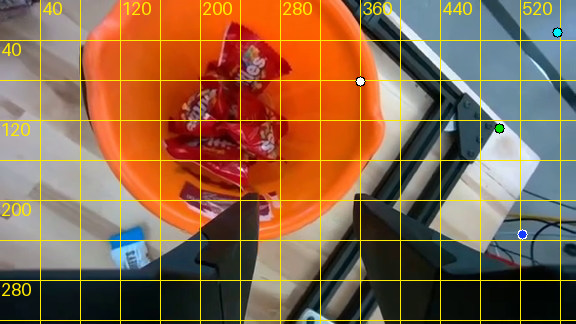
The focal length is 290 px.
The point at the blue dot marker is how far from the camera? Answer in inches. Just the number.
57.6
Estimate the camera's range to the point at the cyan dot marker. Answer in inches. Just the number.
58.5
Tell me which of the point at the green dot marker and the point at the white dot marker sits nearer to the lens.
point at the white dot marker
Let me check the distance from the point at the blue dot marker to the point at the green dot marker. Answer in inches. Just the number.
58.3
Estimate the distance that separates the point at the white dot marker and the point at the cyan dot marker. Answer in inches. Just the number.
77.0
